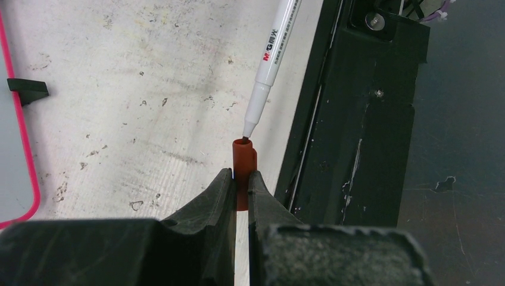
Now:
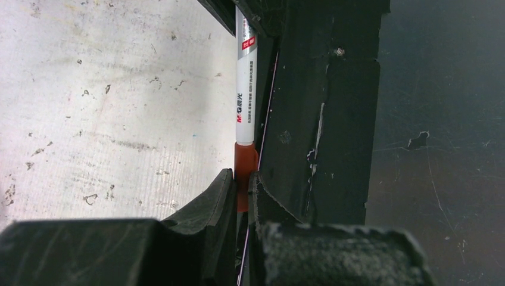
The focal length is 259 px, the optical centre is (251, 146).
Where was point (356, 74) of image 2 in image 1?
[392, 115]
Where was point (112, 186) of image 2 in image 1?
[158, 195]
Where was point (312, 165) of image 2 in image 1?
[346, 197]
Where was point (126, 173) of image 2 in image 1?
[173, 183]
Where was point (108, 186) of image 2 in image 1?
[154, 195]
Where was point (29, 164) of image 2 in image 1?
[83, 164]
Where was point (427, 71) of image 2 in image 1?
[456, 120]
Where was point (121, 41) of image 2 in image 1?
[182, 59]
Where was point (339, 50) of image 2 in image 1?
[379, 92]
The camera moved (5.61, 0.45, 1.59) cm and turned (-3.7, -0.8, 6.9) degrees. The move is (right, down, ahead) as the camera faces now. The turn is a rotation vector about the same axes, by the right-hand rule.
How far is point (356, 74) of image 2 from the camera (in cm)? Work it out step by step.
Same point in image 1: (392, 115)
Lens distortion: small
Corrected for the turn = (392, 115) rotated by (3.7, 0.8, -6.9) degrees = (393, 80)
Shift in x = 393 - 356 = 37 px
Pixels from centre = 393 - 251 = 142 px
Depth = (focal length * move right - pixels from centre * move ahead) / shift = (259 * 5.61 - 142 * 1.59) / 37 = (1452.99 - 225.78) / 37 = 1227.21 / 37 = 33.2 cm
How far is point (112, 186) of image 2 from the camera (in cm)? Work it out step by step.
Same point in image 1: (158, 195)
Lens distortion: small
Corrected for the turn = (158, 195) rotated by (3.7, 0.8, -6.9) degrees = (169, 188)
Shift in x = 169 - 112 = 57 px
Pixels from centre = 169 - 251 = -82 px
Depth = (focal length * move right - pixels from centre * move ahead) / shift = (259 * 5.61 - (-82) * 1.59) / 57 = (1452.99 - (-130.38)) / 57 = 1583.37 / 57 = 27.8 cm
